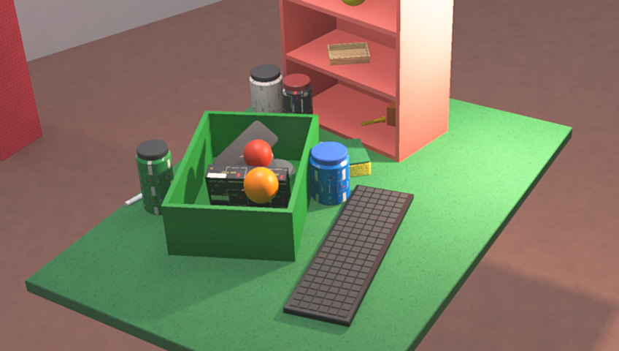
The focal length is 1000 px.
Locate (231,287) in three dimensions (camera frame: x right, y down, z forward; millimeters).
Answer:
(-150, 215, 1935)

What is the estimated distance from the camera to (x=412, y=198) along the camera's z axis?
2148 millimetres

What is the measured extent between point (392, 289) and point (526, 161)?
1.790ft

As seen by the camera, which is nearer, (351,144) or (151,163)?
(151,163)

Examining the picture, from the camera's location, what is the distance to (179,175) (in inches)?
80.92

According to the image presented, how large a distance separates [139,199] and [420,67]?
0.681 meters

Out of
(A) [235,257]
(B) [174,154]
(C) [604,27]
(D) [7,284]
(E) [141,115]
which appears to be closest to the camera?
(A) [235,257]

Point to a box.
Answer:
(232,186)

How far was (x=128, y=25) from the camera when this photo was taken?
509.4 centimetres

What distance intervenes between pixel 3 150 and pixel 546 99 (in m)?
2.287

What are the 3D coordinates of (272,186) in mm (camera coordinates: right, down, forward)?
(-74, 21, 2016)

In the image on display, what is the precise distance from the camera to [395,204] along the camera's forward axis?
212.2 cm

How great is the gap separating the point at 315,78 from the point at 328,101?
0.066 meters

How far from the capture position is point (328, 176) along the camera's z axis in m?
2.105

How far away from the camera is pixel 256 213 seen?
1.940 meters

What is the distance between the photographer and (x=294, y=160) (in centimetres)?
230.5

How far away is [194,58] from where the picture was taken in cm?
480.4

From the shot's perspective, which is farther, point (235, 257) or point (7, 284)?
point (7, 284)
